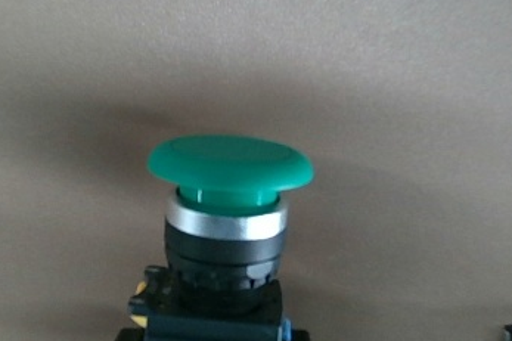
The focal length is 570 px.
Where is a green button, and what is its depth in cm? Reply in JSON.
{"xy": [236, 176], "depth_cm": 13.5}
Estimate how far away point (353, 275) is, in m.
0.188
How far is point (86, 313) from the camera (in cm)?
19.0
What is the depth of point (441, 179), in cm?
18.3
